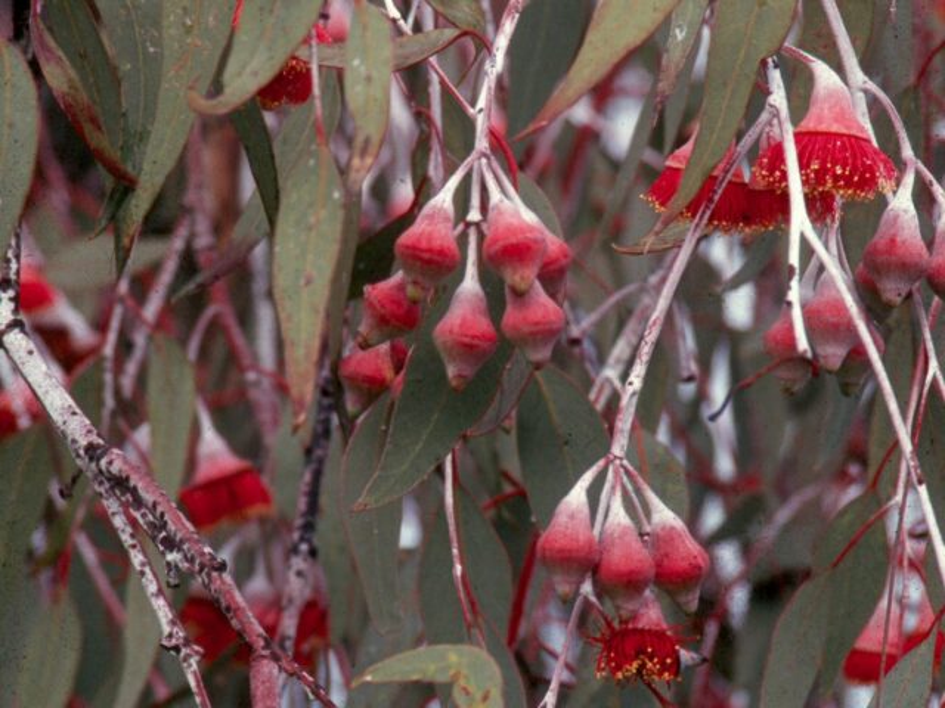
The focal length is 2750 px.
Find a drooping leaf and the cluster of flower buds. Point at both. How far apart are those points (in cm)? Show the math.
Drooping leaf: pixel (306, 264), depth ≈ 62.8 cm
Cluster of flower buds: pixel (467, 303), depth ≈ 67.7 cm
Offset across the image ≈ 3.7 cm
Depth offset = 67.7 - 62.8 = 4.9 cm
Total distance = √(offset across the image² + depth offset²) = √(3.7² + 4.9²) = 6.1 cm
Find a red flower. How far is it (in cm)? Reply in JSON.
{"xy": [830, 148], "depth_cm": 71.4}
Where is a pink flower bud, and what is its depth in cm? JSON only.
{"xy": [623, 562], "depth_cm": 66.5}
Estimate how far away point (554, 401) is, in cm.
81.6
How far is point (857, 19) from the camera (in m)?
0.829
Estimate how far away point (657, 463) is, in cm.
86.2
